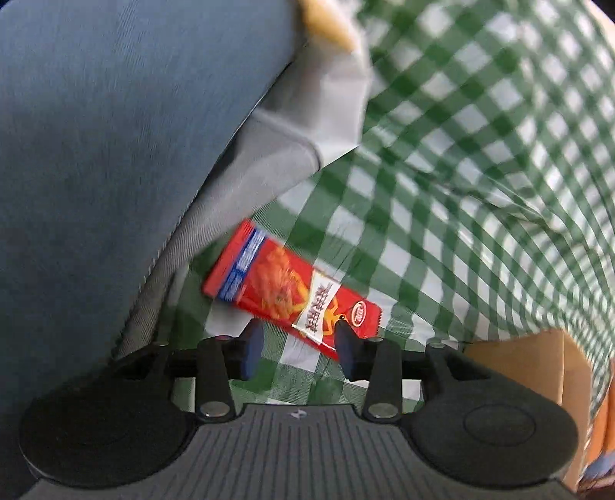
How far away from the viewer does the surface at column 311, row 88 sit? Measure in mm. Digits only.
202

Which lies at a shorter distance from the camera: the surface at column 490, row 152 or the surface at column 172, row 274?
surface at column 172, row 274

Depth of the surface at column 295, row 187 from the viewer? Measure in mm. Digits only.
240

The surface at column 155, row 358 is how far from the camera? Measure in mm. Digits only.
81

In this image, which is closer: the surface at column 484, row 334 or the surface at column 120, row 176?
surface at column 120, row 176

